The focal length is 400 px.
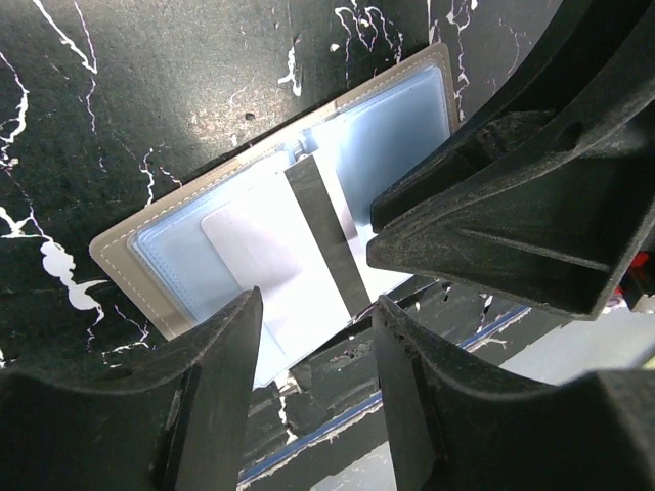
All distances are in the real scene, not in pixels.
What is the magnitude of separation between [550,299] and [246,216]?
0.111 m

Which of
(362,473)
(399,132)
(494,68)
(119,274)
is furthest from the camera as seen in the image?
(362,473)

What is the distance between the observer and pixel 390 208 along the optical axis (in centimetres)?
16.7

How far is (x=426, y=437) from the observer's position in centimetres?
7.1

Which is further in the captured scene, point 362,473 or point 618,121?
point 362,473

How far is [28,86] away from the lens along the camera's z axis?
107mm

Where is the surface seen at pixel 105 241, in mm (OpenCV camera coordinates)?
(-72, -2, 133)

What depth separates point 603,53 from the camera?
12.0 centimetres

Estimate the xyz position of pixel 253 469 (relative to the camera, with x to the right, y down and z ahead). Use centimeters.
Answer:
(-3.9, 12.9, 23.3)

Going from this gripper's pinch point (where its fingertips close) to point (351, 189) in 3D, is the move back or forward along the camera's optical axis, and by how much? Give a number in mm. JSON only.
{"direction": "forward", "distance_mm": 19}

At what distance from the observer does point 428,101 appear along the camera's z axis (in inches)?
6.82

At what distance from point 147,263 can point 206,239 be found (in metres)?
0.022

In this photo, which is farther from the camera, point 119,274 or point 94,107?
point 119,274

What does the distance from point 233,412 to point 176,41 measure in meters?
0.109

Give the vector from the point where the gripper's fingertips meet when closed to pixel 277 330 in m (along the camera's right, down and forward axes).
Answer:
(-0.017, 0.018, 0.031)

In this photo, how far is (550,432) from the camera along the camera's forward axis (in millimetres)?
39

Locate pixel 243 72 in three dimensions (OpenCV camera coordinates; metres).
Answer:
(-0.026, -0.059, 0.134)

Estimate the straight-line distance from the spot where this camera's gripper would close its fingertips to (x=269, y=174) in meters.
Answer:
0.050

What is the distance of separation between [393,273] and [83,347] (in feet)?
0.457

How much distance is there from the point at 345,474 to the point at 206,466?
243 millimetres

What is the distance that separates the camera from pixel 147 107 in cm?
12.4

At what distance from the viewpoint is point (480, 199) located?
0.125 metres

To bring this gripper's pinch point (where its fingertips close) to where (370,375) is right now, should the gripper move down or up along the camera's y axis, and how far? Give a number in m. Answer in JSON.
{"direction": "down", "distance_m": 0.063}

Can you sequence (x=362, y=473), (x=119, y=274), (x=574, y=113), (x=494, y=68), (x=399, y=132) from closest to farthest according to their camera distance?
(x=574, y=113) < (x=119, y=274) < (x=399, y=132) < (x=494, y=68) < (x=362, y=473)

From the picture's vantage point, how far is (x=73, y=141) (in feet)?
0.385

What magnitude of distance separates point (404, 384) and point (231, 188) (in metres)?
0.092
